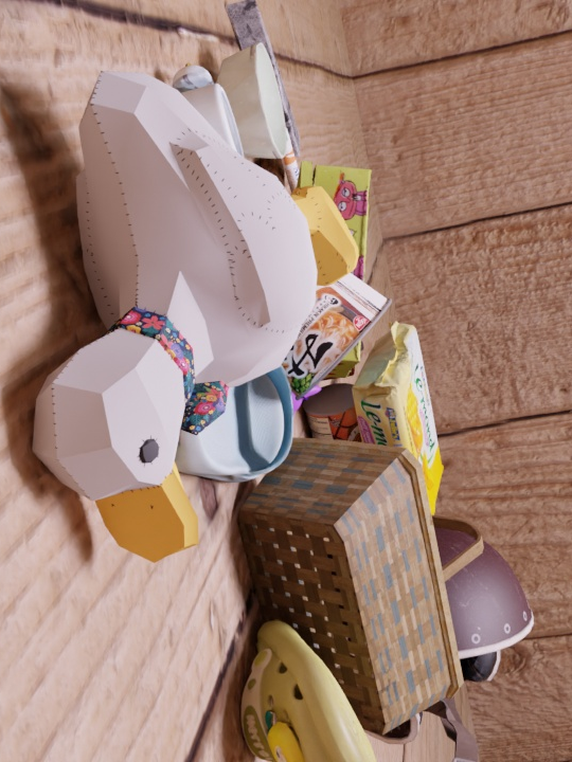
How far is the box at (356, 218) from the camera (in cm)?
108.4
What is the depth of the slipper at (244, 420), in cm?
76.2
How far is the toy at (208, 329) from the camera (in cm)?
55.5
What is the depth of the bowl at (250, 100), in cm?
99.8
